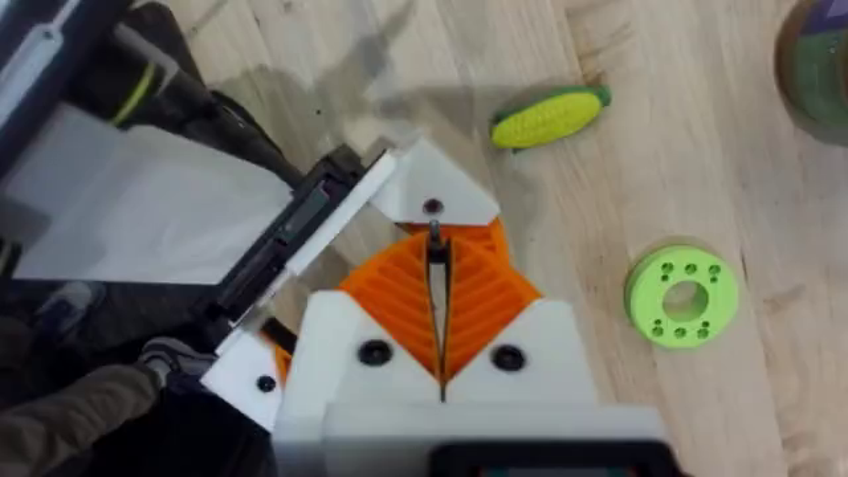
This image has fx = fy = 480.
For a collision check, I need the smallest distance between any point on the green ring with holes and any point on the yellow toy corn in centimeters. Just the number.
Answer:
12
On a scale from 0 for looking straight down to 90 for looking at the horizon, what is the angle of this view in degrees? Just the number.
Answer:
15
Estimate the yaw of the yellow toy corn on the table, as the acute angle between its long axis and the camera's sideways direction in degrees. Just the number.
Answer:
22
